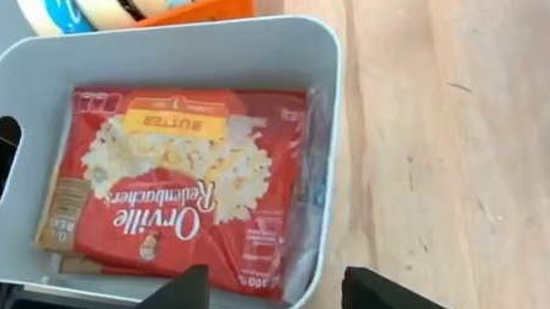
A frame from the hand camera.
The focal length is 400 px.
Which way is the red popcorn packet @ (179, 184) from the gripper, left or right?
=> Going by the photo, left.
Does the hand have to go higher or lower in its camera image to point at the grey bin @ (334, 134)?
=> Nudge it up.
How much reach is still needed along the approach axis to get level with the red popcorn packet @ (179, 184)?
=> The red popcorn packet @ (179, 184) is 10.6 centimeters ahead.
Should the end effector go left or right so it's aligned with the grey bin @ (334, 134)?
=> The grey bin @ (334, 134)? right.
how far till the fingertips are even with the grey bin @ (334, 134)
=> That'd be 6.0 centimeters.
